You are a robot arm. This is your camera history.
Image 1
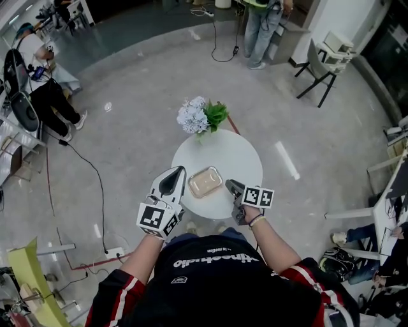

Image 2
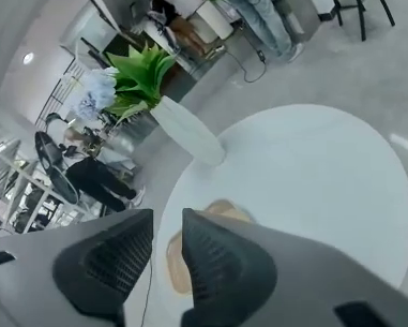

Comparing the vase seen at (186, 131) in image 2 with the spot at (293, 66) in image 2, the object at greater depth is the spot at (293, 66) in image 2.
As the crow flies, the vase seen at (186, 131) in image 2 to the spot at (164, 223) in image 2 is 0.26 metres.
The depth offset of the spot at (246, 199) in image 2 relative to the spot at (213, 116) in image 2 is -1.63 metres.
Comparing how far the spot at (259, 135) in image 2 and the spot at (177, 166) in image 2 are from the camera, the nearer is the spot at (259, 135) in image 2.
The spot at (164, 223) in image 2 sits 0.43 metres from the camera.
